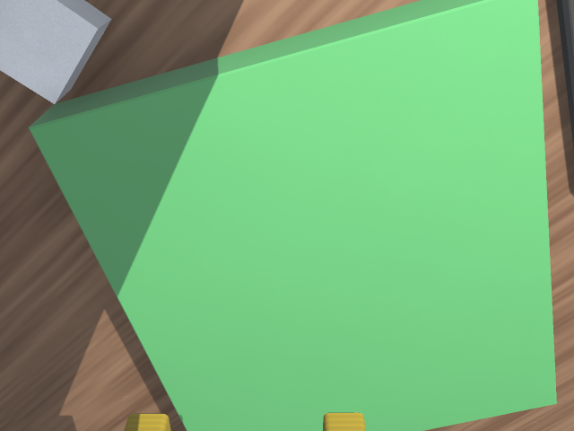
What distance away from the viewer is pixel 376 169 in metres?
0.219

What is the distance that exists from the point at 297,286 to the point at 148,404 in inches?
5.34

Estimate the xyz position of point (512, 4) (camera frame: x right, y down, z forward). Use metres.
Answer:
(0.077, -0.072, 0.191)

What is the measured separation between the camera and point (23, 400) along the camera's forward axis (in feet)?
1.034

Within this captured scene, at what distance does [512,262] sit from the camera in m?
0.242

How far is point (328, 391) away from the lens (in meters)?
0.277

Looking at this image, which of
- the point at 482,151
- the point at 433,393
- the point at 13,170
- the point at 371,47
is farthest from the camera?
the point at 433,393

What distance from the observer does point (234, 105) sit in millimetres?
205

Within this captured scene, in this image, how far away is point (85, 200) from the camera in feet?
0.729

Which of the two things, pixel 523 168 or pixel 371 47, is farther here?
pixel 523 168

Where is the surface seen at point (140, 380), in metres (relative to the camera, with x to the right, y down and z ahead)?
(-0.081, 0.091, 0.310)

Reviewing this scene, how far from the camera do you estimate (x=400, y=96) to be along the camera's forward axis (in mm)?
205

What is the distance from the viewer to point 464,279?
24.6 centimetres

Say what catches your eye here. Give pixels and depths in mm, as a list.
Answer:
- block (48,42): 203 mm
- box (330,221): 230 mm

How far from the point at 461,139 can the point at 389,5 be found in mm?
59

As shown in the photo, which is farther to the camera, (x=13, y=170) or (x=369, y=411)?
(x=369, y=411)

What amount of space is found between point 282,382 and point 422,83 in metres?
0.156

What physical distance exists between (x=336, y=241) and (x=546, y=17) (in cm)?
12.2
